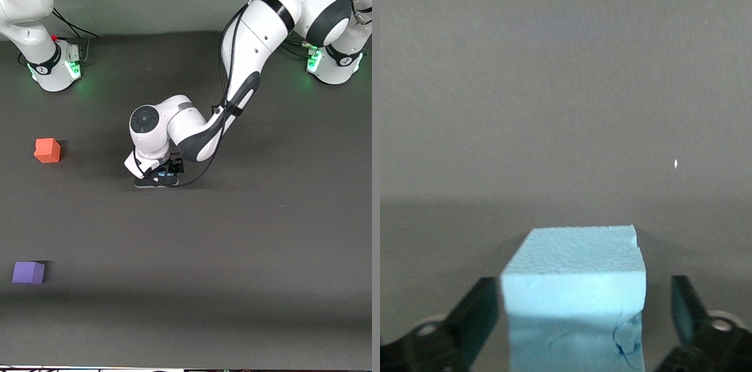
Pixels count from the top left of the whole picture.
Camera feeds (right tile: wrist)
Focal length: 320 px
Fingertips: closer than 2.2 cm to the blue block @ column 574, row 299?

no

